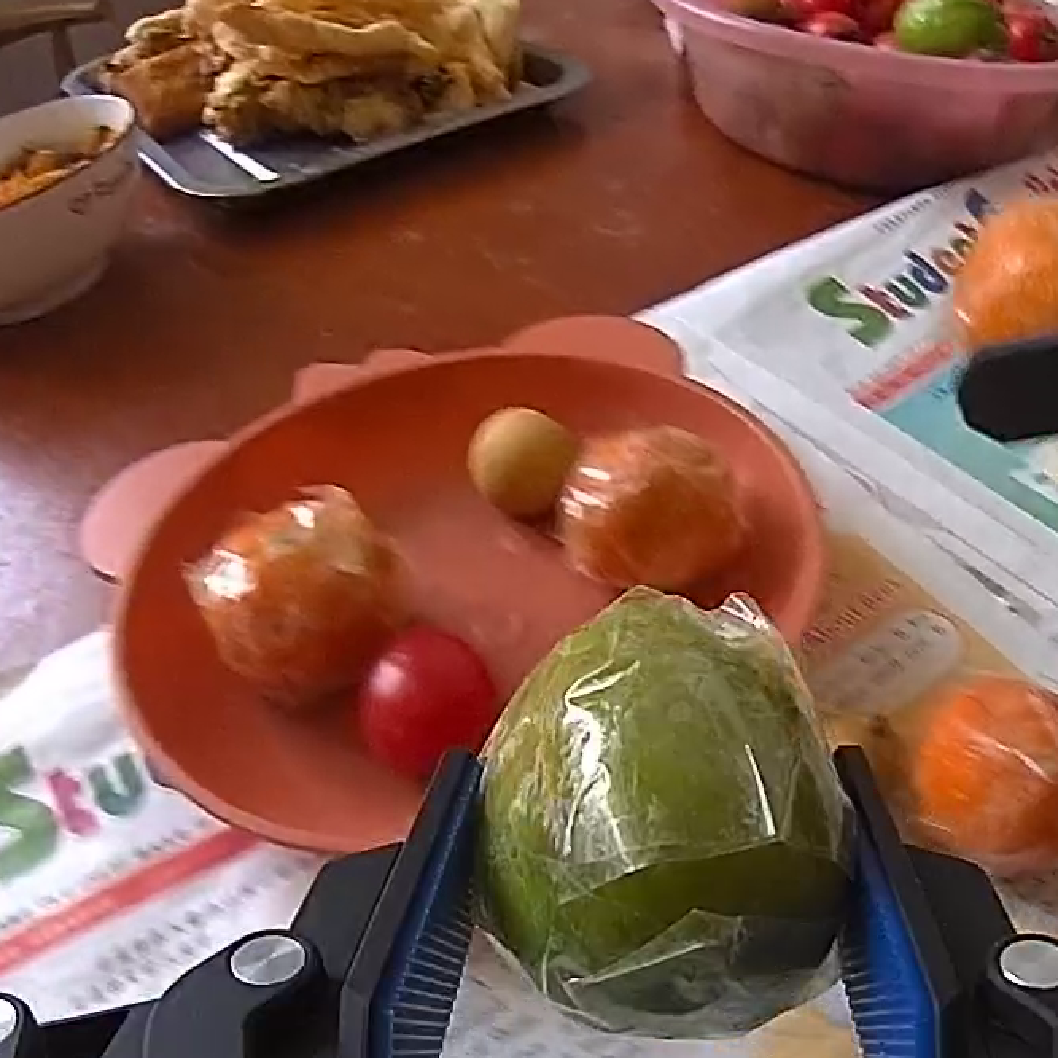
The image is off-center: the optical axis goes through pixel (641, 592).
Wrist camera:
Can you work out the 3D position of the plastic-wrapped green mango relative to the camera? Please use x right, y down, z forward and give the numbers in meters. (0.001, 0.023, 0.091)
